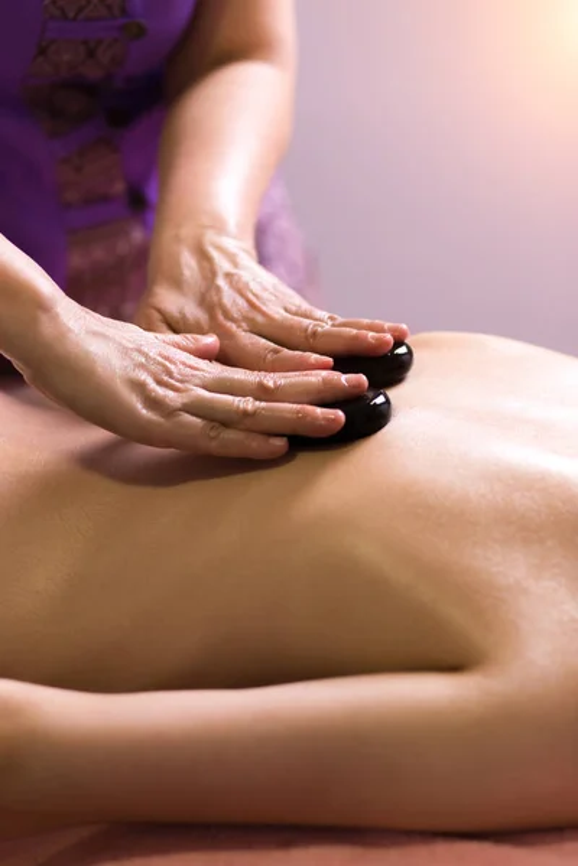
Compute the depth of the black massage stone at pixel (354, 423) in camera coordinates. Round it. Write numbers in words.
eighty-seven centimetres

